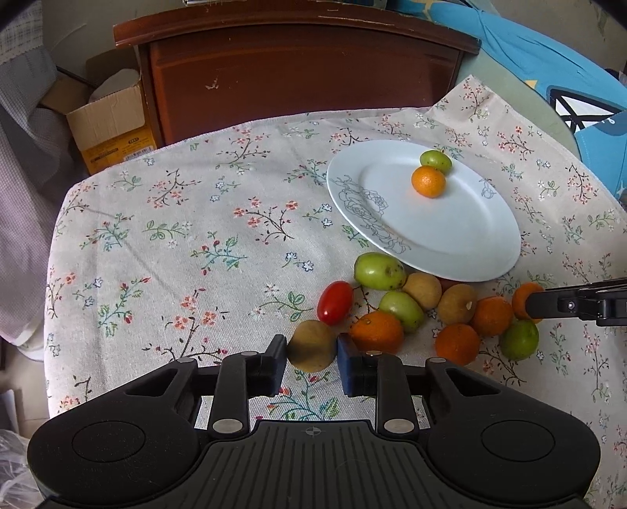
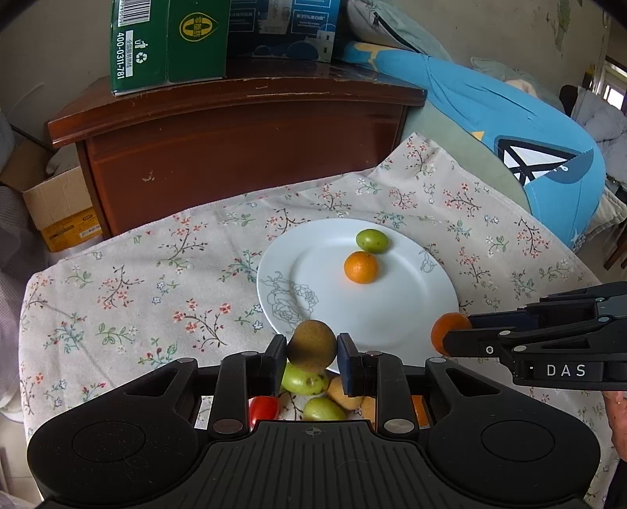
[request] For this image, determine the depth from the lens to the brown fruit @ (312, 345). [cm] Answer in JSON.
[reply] {"answer_cm": 14.6}
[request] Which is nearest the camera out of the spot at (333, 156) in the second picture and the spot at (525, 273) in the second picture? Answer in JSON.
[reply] {"answer": "spot at (525, 273) in the second picture"}
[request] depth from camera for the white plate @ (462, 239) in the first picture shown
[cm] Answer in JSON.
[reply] {"answer_cm": 24.4}
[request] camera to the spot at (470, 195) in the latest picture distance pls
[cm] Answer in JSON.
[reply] {"answer_cm": 36.3}
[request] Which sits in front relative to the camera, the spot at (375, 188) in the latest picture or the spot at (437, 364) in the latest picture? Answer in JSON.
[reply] {"answer": "spot at (437, 364) in the latest picture"}
